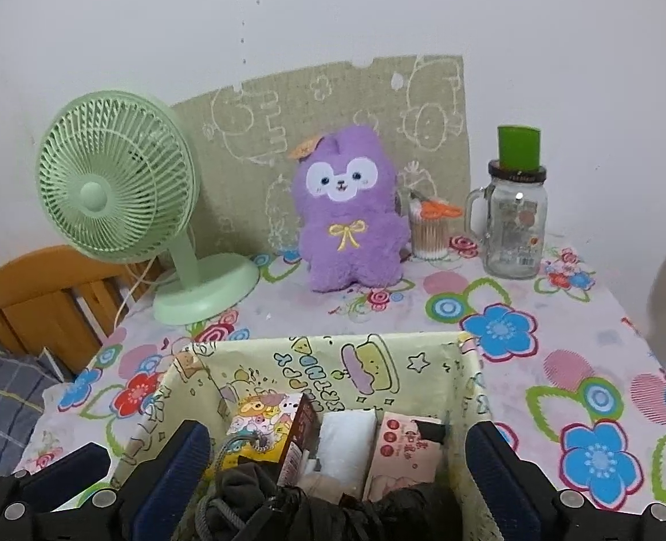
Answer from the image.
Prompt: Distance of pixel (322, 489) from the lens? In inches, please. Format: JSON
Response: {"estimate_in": 6.5}

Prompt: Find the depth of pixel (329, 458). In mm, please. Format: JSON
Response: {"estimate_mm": 194}

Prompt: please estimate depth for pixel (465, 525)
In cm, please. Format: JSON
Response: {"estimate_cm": 13.1}

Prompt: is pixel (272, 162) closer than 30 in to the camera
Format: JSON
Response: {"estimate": true}

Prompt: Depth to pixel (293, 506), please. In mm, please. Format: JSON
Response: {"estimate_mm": 127}

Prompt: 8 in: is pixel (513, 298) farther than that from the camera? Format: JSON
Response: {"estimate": true}

